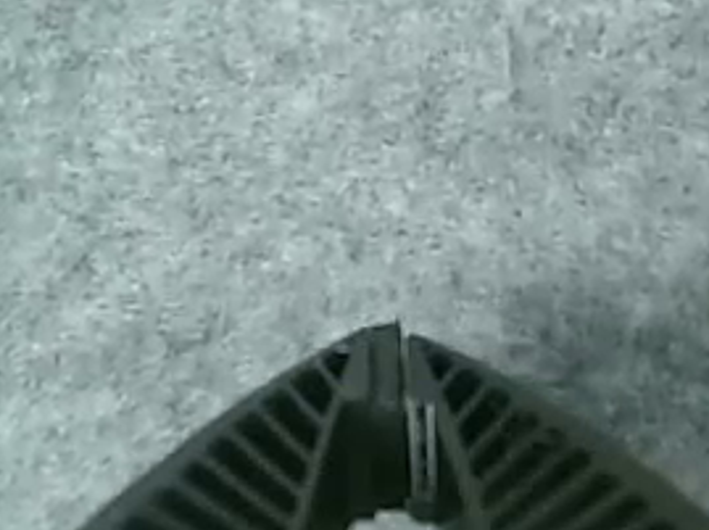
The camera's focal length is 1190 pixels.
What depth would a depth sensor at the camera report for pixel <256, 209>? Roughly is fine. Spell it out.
nineteen centimetres

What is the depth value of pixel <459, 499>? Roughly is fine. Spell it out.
eleven centimetres

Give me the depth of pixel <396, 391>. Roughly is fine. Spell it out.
twelve centimetres

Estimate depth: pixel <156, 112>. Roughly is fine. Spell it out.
twenty centimetres

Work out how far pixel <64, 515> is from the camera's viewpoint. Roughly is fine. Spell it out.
eighteen centimetres

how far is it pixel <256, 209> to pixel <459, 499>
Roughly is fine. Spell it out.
ten centimetres

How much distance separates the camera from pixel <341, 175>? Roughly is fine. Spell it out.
nineteen centimetres

